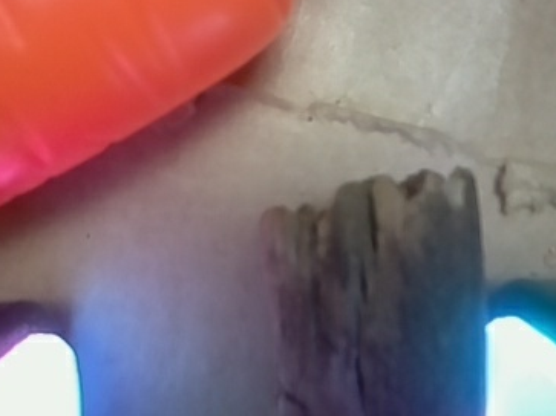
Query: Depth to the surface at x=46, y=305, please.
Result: I'd estimate 0.065 meters.
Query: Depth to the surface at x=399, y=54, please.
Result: I'd estimate 0.069 meters.
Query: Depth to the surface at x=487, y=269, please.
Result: I'd estimate 0.071 meters.
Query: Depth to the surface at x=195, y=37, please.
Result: I'd estimate 0.048 meters.
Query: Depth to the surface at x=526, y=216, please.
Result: I'd estimate 0.071 meters.
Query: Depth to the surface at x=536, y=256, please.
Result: I'd estimate 0.071 meters.
